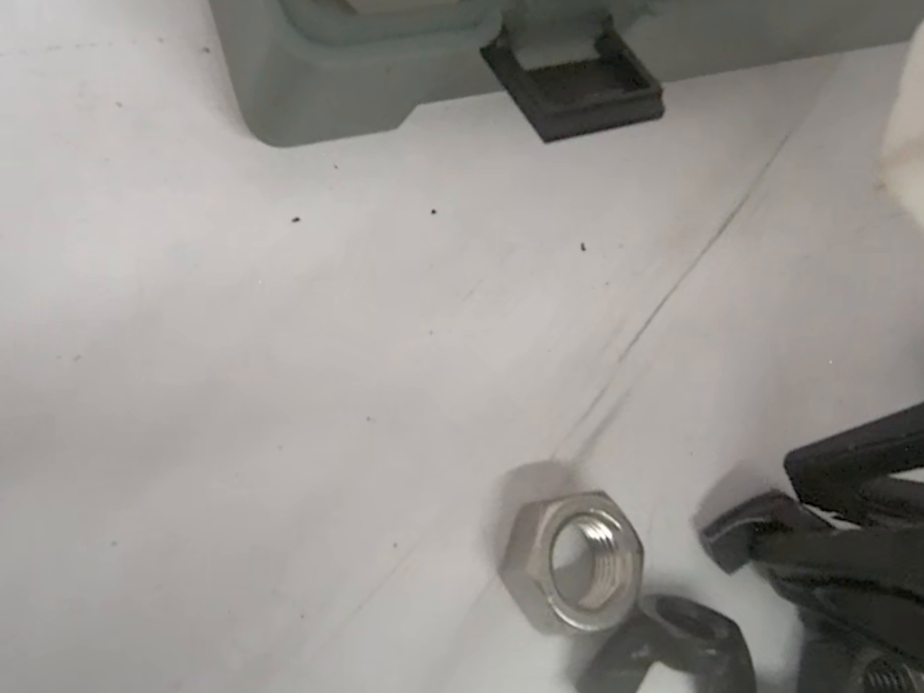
Q1. Suppose a toy car drives from the black winged nut at pixel column 740, row 531 straight to the photo's right side. Does it have to cross the middle of the photo?
A1. no

Q2. In a selfie-style mirrored version of this photo, is the black winged nut at pixel column 740, row 531 on the left side?
A2. yes

